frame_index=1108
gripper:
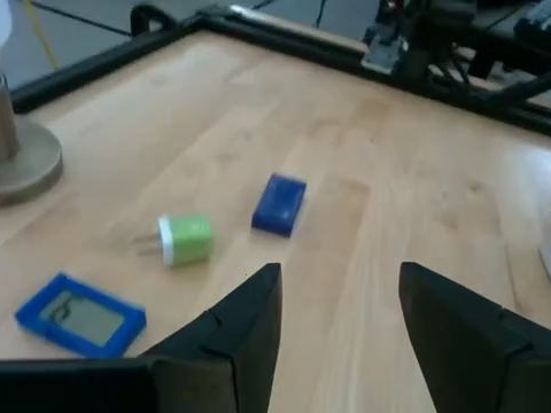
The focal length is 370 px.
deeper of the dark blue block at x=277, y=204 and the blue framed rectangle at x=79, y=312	dark blue block
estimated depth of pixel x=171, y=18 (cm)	58.3
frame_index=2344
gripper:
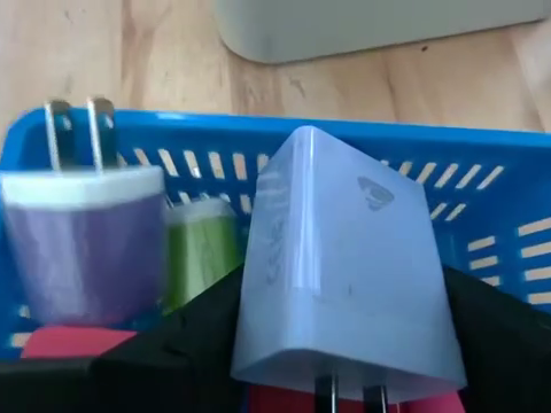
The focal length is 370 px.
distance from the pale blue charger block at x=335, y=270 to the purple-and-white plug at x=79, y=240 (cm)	5.7
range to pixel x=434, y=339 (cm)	7.6
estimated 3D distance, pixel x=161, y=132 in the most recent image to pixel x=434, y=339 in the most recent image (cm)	8.4
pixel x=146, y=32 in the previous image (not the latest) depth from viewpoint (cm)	57.2
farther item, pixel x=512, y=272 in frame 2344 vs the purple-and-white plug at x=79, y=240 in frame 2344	pixel x=512, y=272 in frame 2344
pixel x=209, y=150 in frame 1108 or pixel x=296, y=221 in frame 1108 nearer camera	pixel x=296, y=221 in frame 1108
